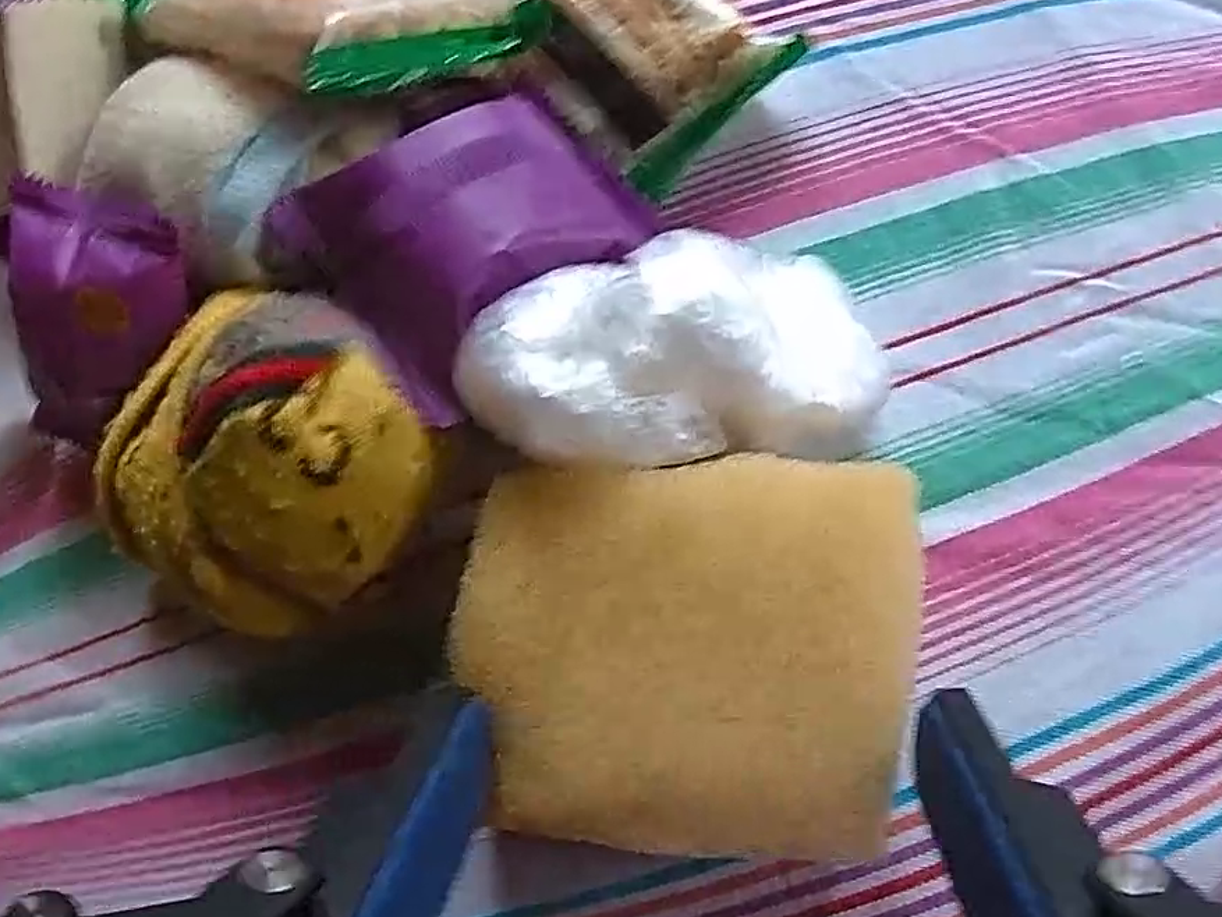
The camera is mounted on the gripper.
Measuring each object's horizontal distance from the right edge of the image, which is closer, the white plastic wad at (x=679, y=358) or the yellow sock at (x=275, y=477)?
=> the white plastic wad
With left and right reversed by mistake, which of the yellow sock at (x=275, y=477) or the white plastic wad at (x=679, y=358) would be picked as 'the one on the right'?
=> the yellow sock
